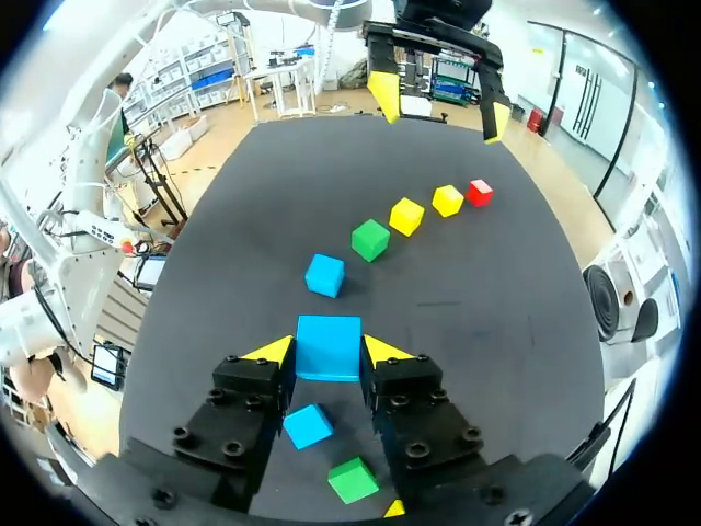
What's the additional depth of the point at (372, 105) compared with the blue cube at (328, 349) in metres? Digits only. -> 2.49
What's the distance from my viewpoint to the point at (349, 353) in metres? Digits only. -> 0.10
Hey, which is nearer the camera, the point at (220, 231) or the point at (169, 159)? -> point at (220, 231)
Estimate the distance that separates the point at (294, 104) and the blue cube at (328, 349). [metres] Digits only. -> 3.29
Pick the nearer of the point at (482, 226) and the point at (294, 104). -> point at (482, 226)
